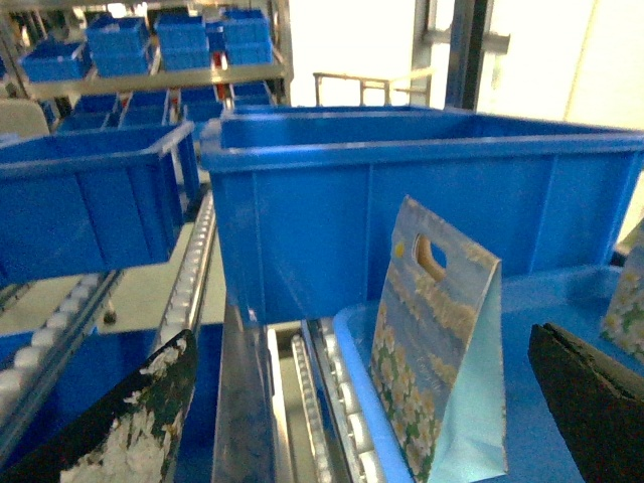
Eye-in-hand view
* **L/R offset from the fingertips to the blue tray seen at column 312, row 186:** left: 2.3 cm
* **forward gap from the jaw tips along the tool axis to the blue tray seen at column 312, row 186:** 26.4 cm
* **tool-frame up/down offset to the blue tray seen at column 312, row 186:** down: 6.5 cm
